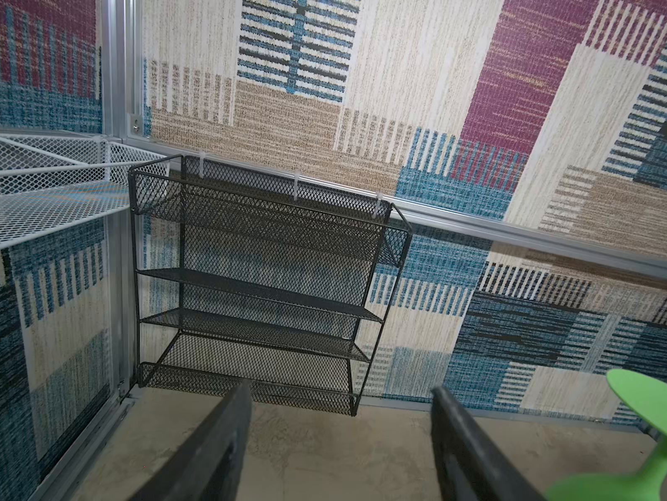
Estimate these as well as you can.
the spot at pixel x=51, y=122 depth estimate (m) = 0.324
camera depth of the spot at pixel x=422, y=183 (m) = 0.478
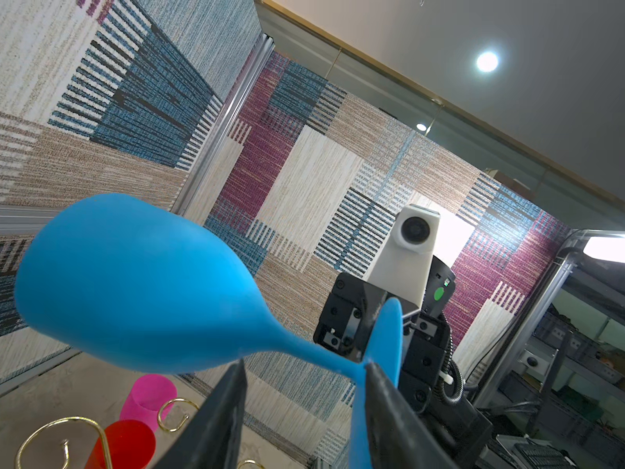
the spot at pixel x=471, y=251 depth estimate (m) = 0.764
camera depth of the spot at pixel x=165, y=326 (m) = 0.117
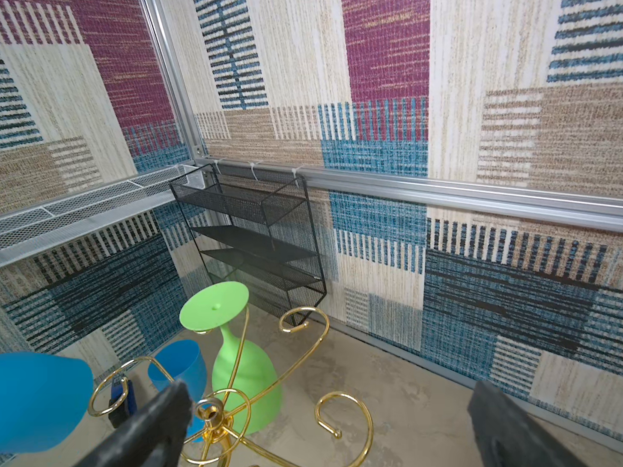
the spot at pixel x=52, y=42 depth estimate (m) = 0.592
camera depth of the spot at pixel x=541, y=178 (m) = 0.380
